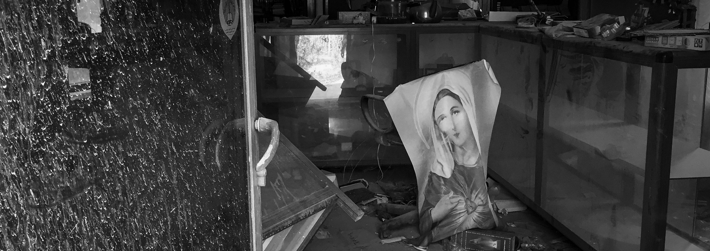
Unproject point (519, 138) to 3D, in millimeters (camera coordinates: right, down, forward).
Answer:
(816, 65, 2875)

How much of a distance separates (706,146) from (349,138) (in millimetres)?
2065

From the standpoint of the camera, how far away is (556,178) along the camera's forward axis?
2.48 metres

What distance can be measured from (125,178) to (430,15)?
3.19 meters

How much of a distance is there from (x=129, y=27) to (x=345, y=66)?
2.92 meters

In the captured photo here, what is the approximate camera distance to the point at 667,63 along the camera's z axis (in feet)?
5.58

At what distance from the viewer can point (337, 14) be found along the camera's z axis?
5.74 m

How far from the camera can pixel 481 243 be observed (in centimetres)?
247

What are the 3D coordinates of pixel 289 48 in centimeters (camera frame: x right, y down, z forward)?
(-40, -47, 354)

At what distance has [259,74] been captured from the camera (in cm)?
355

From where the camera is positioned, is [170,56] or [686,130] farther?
[686,130]

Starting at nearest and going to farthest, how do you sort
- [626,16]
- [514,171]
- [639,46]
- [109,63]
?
[109,63]
[639,46]
[514,171]
[626,16]

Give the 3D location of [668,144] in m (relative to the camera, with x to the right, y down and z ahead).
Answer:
(0.96, 0.06, 1.77)

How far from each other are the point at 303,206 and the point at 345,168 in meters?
1.78

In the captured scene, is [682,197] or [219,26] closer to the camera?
[219,26]

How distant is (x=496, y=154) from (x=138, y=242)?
8.92 feet

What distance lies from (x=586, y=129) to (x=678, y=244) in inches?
20.2

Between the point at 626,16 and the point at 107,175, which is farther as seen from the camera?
the point at 626,16

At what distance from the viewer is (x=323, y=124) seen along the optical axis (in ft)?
12.1

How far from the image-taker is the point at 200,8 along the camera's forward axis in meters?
0.86

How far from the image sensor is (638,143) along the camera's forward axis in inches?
74.6

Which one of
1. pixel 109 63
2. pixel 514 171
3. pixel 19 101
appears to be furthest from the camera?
pixel 514 171

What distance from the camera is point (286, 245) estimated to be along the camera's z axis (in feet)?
6.45
